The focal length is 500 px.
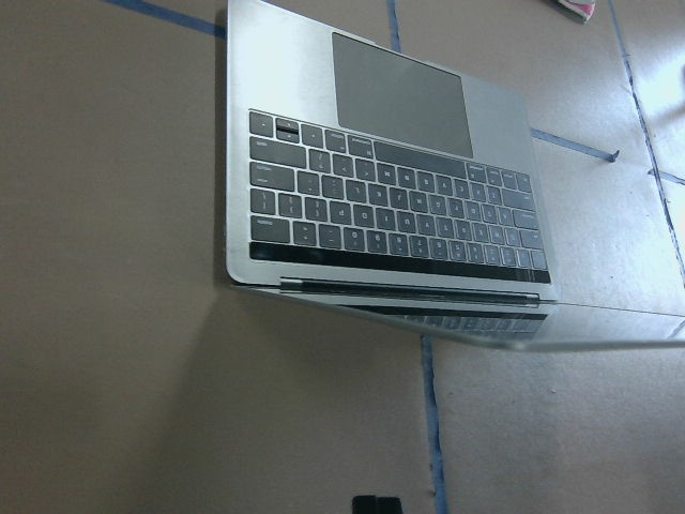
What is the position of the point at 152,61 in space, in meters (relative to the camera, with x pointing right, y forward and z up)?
(-0.121, 0.316, 0.126)

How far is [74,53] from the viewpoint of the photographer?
0.29 metres

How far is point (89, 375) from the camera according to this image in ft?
0.82

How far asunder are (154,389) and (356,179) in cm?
19.7

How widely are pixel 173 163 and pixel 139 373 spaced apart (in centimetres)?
12.6

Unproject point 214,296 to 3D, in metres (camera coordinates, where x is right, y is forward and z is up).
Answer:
(-0.076, 0.295, -0.021)

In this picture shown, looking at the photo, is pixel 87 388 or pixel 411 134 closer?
pixel 87 388

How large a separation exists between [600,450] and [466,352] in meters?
0.16

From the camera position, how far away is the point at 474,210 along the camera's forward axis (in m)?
0.42

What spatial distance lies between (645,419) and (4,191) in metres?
0.54

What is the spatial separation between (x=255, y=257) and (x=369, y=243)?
0.287 feet

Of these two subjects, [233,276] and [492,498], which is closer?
[233,276]

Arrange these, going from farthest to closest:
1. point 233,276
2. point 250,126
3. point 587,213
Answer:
point 587,213
point 250,126
point 233,276

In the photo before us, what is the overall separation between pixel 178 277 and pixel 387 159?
0.19m

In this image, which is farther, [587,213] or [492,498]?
[587,213]

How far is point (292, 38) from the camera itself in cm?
37.4

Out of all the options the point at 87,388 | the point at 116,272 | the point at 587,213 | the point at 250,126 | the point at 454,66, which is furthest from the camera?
the point at 587,213

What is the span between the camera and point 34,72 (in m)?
0.28

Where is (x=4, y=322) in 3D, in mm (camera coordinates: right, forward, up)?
(-163, 239, -30)

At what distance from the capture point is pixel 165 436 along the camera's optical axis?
26.0cm

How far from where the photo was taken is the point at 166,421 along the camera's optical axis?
26.3 centimetres

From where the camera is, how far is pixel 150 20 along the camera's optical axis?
0.32 meters

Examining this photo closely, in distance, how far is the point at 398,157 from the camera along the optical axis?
0.39 m
